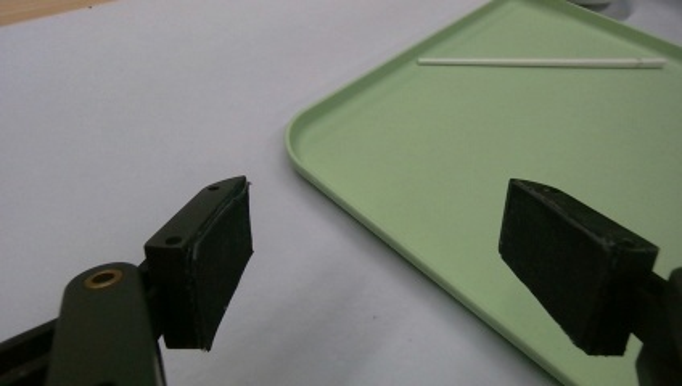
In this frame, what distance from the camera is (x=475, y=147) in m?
0.238

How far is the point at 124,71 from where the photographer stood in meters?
0.252

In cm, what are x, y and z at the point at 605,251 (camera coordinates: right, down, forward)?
(5.1, 1.1, 6.6)

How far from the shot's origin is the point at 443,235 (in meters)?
0.192

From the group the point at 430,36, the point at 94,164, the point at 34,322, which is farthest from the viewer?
the point at 430,36

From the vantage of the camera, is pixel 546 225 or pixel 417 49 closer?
pixel 546 225

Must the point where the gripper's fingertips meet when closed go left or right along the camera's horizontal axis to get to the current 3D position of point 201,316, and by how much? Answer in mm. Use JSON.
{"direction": "left", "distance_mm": 37}

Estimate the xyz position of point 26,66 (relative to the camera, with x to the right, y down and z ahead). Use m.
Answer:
(-0.221, -0.089, 0.244)

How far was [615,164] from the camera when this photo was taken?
0.243 m

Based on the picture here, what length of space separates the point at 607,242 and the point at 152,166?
0.697 feet

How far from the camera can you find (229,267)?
8.4 cm

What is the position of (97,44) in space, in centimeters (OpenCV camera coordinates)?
(-18.9, -11.6, 26.8)

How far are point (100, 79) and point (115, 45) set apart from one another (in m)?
0.044

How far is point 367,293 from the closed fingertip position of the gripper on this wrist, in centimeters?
7.5

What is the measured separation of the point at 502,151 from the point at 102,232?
0.800 ft

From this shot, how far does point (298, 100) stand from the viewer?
252 millimetres

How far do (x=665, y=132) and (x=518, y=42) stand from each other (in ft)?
0.470

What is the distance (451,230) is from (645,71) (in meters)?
0.294

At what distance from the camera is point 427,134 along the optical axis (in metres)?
0.241

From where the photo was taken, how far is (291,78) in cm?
26.7

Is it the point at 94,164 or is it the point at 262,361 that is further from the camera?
the point at 94,164

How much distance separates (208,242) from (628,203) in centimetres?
25.9

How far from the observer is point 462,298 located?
0.536 feet

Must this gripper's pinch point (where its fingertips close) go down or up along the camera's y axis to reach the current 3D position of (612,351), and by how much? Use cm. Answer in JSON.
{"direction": "down", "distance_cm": 3.1}

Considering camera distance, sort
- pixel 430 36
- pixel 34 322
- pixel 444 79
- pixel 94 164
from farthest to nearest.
pixel 430 36, pixel 444 79, pixel 94 164, pixel 34 322

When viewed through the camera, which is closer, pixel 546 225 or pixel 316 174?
pixel 546 225

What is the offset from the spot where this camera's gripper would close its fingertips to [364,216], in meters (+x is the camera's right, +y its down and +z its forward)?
(0.002, 0.010, 0.072)
